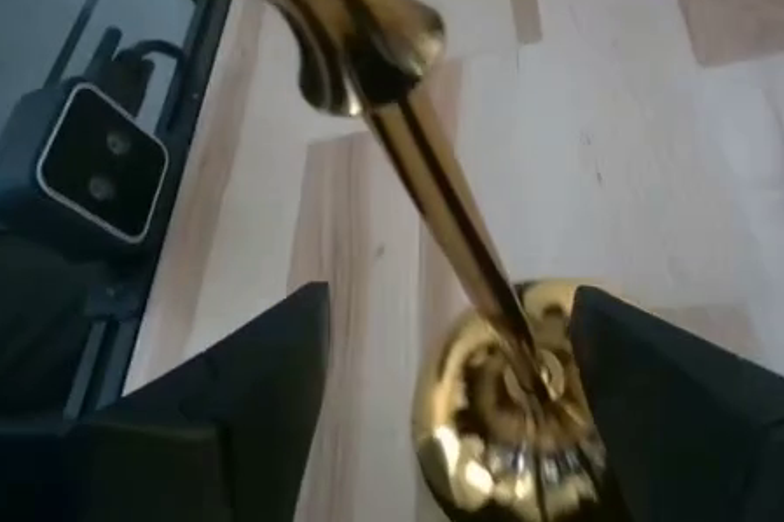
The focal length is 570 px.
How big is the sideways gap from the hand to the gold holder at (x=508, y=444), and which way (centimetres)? right: 1.3 centimetres
